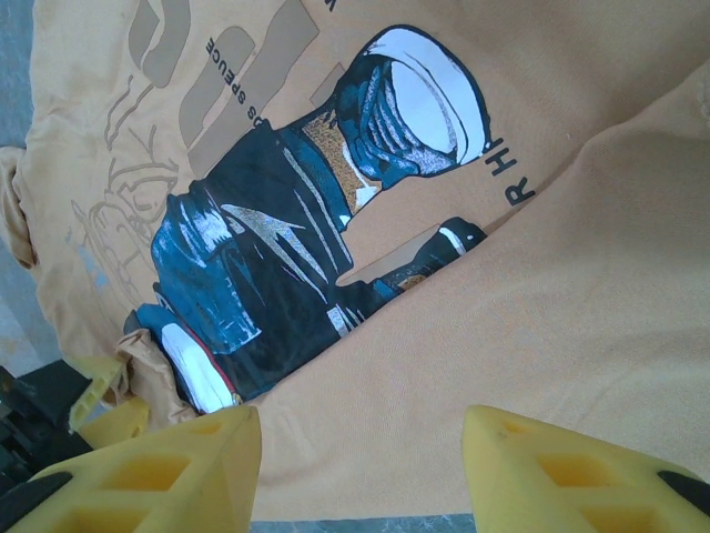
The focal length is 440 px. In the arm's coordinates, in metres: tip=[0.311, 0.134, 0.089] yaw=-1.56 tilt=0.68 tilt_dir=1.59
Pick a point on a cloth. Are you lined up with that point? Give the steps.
Cloth: at (568, 322)
Going straight down, the gripper lands at: (497, 295)
Offset right in the image ≈ 0.022 m
Offset up in the image ≈ -0.003 m
Image right, in the arm's axes = (cos(yaw), sin(yaw)) = (cos(-1.56), sin(-1.56)) = (0.011, -1.000)
Image up, in the arm's axes = (-sin(yaw), cos(yaw)) = (1.000, 0.011)
Move = offset right * image right + offset up * image up = 0.022 * (0.011, -1.000) + (-0.003) * (1.000, 0.011) = (-0.003, -0.022) m
Target = tip + move = (0.311, 0.134) + (-0.003, -0.022) = (0.308, 0.112) m
Distance to move = sqrt((-0.003)^2 + (-0.022)^2) = 0.022 m
Lined up (within 0.02 m)? 0.022 >= 0.02, so no
